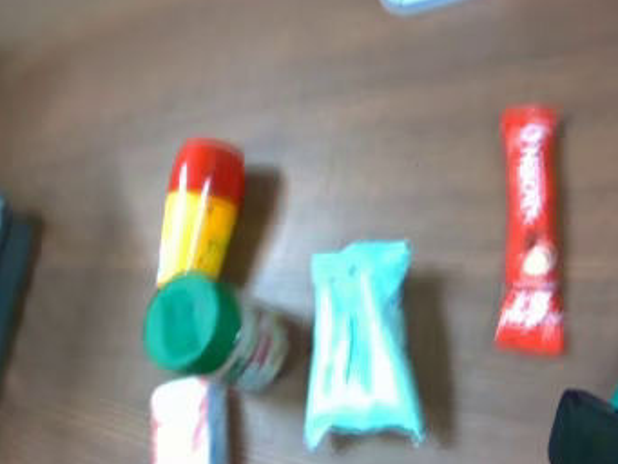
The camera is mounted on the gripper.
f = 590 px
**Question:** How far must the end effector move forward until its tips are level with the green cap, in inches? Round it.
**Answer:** Around 9in to go.

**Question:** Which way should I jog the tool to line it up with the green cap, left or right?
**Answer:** Left, that's it.

